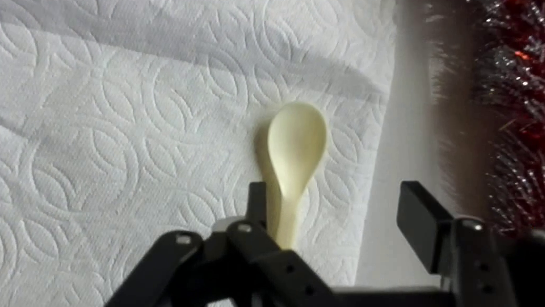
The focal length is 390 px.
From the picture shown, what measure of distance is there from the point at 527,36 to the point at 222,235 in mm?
221

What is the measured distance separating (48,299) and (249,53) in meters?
0.173

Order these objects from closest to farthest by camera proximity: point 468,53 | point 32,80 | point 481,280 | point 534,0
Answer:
point 481,280
point 32,80
point 534,0
point 468,53

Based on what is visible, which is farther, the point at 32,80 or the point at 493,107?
the point at 493,107

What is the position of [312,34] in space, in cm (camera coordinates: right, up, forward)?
(2.4, 7.1, 23.3)

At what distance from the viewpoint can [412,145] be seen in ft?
0.829

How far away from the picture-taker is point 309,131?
0.229 meters

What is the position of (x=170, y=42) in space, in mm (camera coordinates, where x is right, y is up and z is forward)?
(-57, 61, 214)

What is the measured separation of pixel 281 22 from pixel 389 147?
103 millimetres

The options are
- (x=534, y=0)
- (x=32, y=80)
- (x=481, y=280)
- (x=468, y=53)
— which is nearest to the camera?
(x=481, y=280)

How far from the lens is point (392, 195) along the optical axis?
0.824ft

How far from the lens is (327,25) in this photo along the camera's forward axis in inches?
9.27

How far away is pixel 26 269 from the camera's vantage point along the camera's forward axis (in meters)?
0.197

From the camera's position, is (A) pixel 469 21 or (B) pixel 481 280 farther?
(A) pixel 469 21

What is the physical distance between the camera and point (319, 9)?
0.768ft

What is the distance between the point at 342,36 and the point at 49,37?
6.42 inches

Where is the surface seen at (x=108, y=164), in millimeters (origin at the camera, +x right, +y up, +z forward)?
(-88, -6, 206)

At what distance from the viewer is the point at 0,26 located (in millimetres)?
192

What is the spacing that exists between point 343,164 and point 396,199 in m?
0.045

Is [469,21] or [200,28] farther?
[469,21]

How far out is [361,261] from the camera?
247 mm

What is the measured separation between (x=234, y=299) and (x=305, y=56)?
0.156 m

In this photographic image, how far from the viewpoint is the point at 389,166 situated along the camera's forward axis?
249 millimetres
